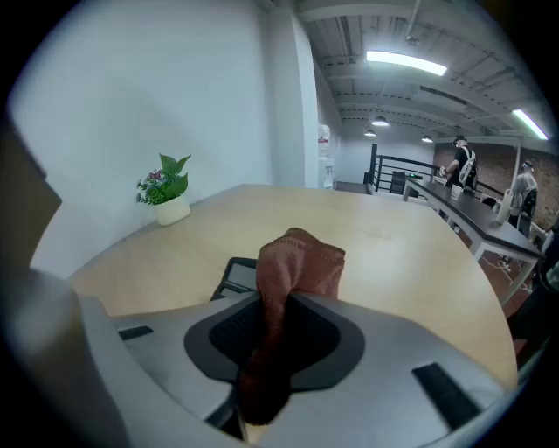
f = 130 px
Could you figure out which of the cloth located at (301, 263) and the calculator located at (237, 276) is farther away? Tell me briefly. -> The more distant is the calculator.
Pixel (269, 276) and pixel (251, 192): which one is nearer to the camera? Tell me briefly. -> The closer one is pixel (269, 276).
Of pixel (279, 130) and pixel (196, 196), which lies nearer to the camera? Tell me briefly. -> The nearer one is pixel (196, 196).
